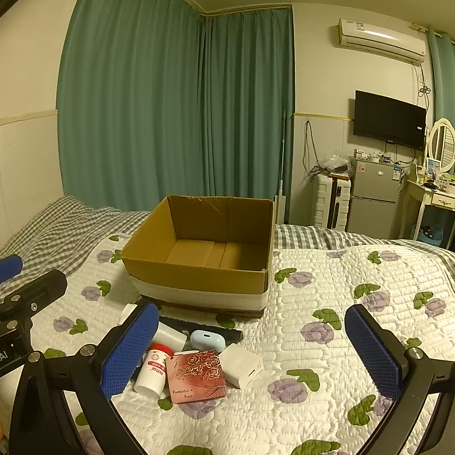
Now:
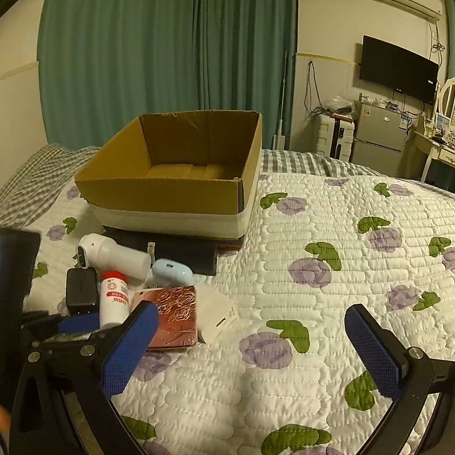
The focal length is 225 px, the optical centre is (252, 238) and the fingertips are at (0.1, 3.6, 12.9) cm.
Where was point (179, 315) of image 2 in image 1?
[211, 374]
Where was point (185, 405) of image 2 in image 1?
[233, 432]
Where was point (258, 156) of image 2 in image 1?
[272, 238]
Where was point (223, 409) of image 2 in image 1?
[261, 433]
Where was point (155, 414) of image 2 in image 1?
[209, 440]
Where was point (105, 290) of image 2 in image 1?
[147, 360]
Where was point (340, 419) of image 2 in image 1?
[346, 433]
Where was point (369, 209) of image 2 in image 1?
[363, 277]
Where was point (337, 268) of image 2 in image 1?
[338, 327]
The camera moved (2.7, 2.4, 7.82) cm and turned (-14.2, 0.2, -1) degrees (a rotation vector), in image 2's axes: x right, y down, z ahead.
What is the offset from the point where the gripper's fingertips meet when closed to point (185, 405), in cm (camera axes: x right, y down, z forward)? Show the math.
In image 1: (233, 432)
Lens distortion: too large to triangulate
Depth ≈ 13.1 cm
Right of the camera ≈ -5.1 cm
Down from the camera ≈ 12.7 cm
Offset = (right, down, depth) − fingertips = (-5.1, 12.7, 13.1) − (0.1, 3.6, 12.9) = (-5.2, 9.1, 0.2) cm
Between the fingers? no
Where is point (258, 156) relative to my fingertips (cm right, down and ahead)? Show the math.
In image 1: (272, 238)
Lens distortion: too large to triangulate
Depth ≈ 28.3 cm
Right of the camera ≈ 0.7 cm
Down from the camera ≈ -10.9 cm
Offset = (right, down, depth) − fingertips = (0.7, -10.9, 28.3) − (0.1, 3.6, 12.9) = (0.6, -14.5, 15.4) cm
Between the fingers? no
